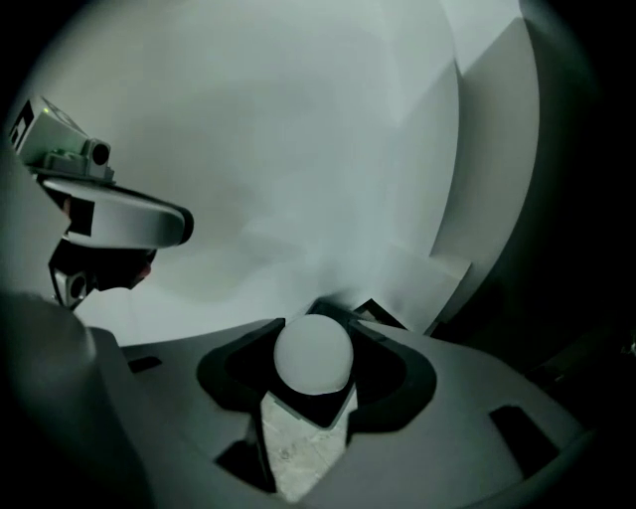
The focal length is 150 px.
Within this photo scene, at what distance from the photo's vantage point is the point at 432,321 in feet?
1.218

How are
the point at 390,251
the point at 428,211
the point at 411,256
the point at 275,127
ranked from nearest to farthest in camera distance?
1. the point at 275,127
2. the point at 428,211
3. the point at 411,256
4. the point at 390,251

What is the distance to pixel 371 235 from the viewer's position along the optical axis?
1.354 ft

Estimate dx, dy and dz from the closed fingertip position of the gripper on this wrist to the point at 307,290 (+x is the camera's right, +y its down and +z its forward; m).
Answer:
(-0.019, 0.052, 0.272)

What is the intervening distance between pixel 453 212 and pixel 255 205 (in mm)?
462

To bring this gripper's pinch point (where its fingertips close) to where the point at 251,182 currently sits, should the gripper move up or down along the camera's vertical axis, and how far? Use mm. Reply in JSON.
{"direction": "up", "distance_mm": 155}

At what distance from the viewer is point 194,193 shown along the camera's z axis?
167mm

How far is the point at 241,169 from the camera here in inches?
7.40

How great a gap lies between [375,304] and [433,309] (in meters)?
0.253

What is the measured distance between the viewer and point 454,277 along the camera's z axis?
28.5 cm

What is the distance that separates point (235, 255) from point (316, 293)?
0.243m

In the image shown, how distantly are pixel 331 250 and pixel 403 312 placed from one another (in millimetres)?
373

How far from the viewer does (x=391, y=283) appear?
488 mm

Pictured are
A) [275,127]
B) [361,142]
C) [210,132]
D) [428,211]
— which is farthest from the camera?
[428,211]

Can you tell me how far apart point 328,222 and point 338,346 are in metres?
0.268

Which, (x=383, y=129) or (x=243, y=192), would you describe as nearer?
(x=243, y=192)

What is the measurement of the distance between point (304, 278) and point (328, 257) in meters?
0.076

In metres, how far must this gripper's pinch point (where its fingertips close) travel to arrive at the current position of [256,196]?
0.197

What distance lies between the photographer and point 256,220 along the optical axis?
0.768ft

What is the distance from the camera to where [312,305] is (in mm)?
416

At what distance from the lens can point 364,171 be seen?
301 millimetres

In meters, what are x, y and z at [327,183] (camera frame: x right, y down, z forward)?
(0.019, -0.127, 0.271)

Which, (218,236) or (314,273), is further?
(314,273)

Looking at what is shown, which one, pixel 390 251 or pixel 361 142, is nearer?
pixel 361 142

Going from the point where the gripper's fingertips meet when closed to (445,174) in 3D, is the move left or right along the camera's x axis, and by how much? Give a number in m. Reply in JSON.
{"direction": "right", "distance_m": 0.279}

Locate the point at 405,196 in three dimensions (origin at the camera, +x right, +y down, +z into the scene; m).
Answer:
(0.228, -0.139, 0.343)

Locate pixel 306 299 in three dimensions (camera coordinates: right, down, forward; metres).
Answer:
(-0.030, 0.135, 0.395)
